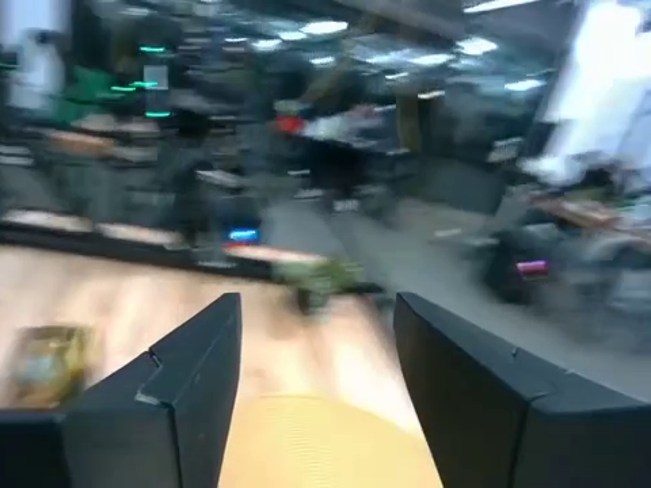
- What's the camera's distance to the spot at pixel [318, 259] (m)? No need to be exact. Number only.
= 1.06
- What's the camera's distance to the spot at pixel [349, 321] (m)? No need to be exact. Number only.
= 0.82
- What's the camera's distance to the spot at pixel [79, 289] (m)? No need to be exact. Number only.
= 0.67
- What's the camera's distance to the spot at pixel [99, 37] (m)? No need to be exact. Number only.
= 2.46
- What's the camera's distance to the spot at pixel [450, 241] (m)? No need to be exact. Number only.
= 4.77
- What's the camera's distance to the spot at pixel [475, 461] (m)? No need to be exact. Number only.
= 0.07
